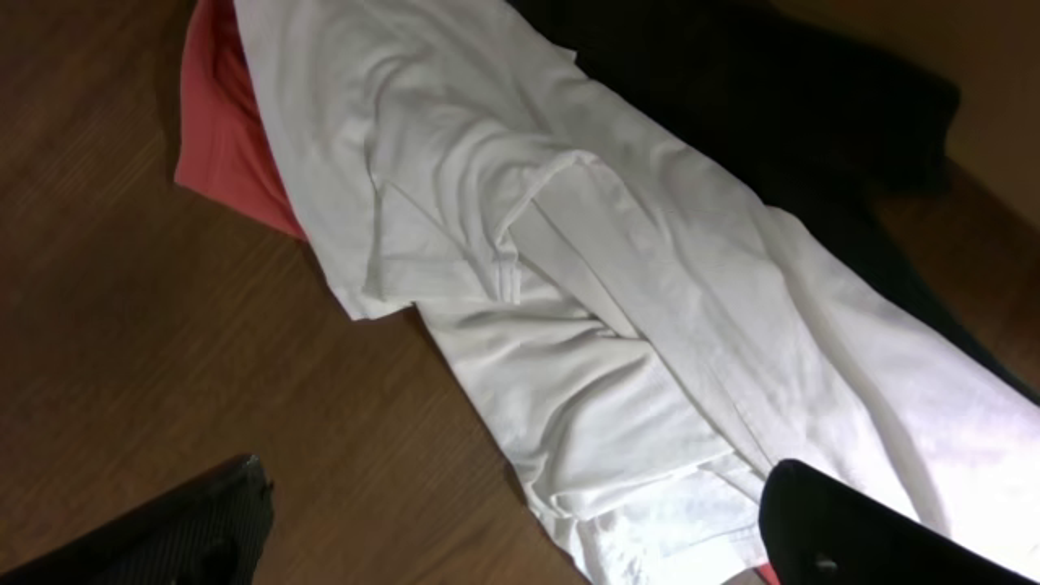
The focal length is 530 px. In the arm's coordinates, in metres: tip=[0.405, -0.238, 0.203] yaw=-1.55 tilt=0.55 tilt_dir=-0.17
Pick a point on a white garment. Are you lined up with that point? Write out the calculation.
White garment: pixel (702, 356)
Where the gripper would land: (474, 393)
Offset right in the picture ≈ 0.120 m
Offset up in the picture ≈ 0.022 m
Picture right, in the arm's axes = (cos(yaw), sin(yaw)) = (cos(-1.55), sin(-1.55)) = (0.021, -1.000)
Picture up, in the arm's axes = (-sin(yaw), cos(yaw)) = (1.000, 0.021)
Move = offset right × picture right + offset up × picture up = 0.120 × (0.021, -1.000) + 0.022 × (1.000, 0.021) = (0.025, -0.120) m
New position = tip + move = (0.405, -0.238) + (0.025, -0.120) = (0.430, -0.358) m
Distance to move = √(0.025² + (-0.120)²) = 0.123 m
Lined up (within 0.02 m)? 0.123 ≥ 0.02, so no
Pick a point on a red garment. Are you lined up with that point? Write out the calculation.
Red garment: pixel (225, 164)
Where the gripper would land: (474, 393)
Offset right in the picture ≈ -0.138 m
Offset up in the picture ≈ 0.124 m
Picture right, in the arm's axes = (cos(yaw), sin(yaw)) = (cos(-1.55), sin(-1.55)) = (0.021, -1.000)
Picture up, in the arm's axes = (-sin(yaw), cos(yaw)) = (1.000, 0.021)
Move = offset right × picture right + offset up × picture up = -0.138 × (0.021, -1.000) + 0.124 × (1.000, 0.021) = (0.121, 0.141) m
New position = tip + move = (0.405, -0.238) + (0.121, 0.141) = (0.526, -0.097) m
Distance to move = √(0.121² + 0.141²) = 0.186 m
Lined up (within 0.02 m)? 0.186 ≥ 0.02, so no
